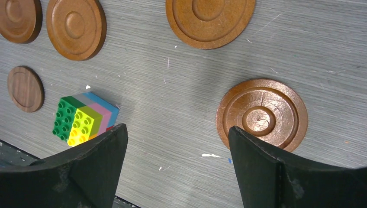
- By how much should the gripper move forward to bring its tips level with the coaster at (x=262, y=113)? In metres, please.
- around 0.064 metres
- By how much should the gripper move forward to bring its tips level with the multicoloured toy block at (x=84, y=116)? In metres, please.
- around 0.075 metres
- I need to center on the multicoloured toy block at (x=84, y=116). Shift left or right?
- left
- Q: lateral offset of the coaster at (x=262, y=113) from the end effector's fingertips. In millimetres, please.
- right: 108 millimetres
